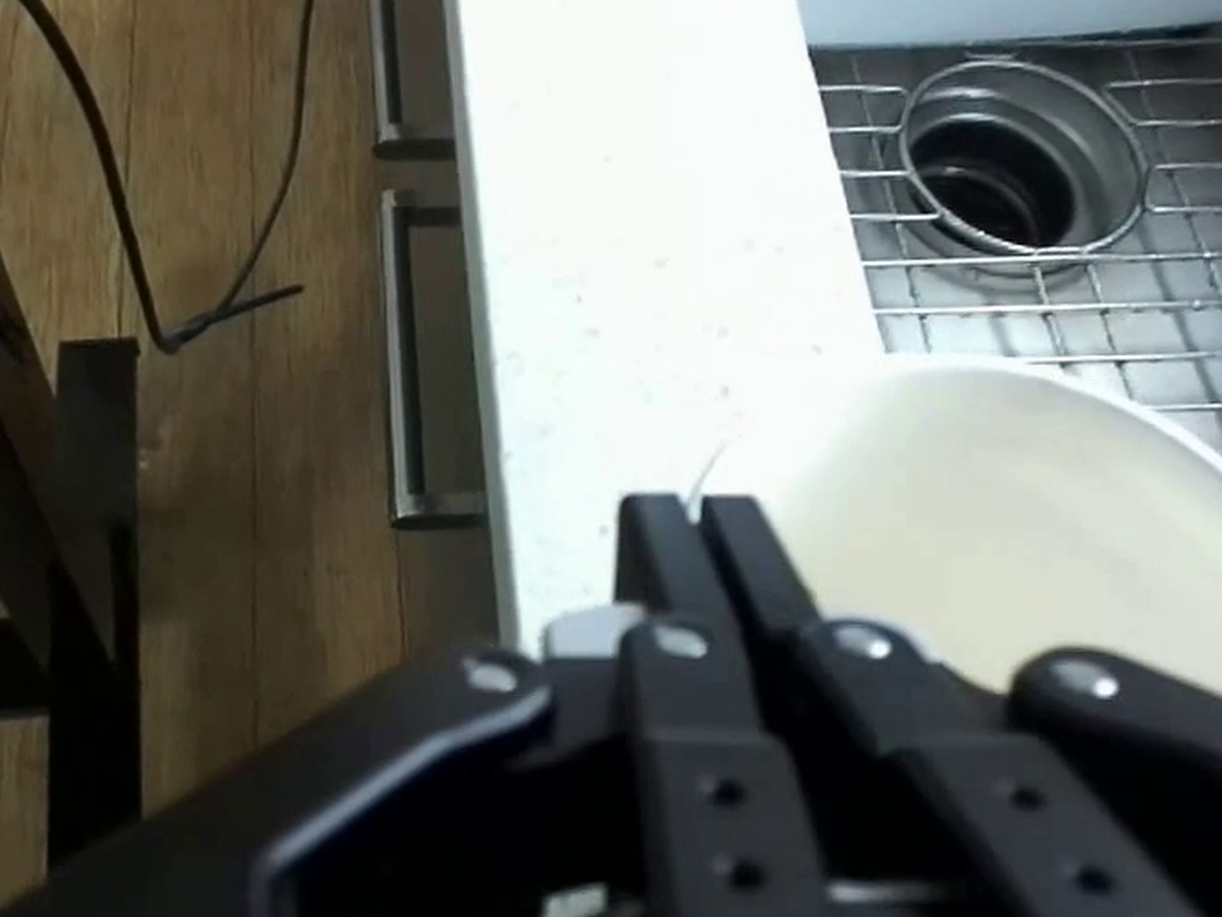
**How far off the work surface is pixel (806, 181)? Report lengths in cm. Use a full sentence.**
Measured up from the work surface, pixel (806, 181) is at 0.0 cm.

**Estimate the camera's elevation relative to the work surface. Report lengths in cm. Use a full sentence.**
The camera is 28.2 cm above the work surface.

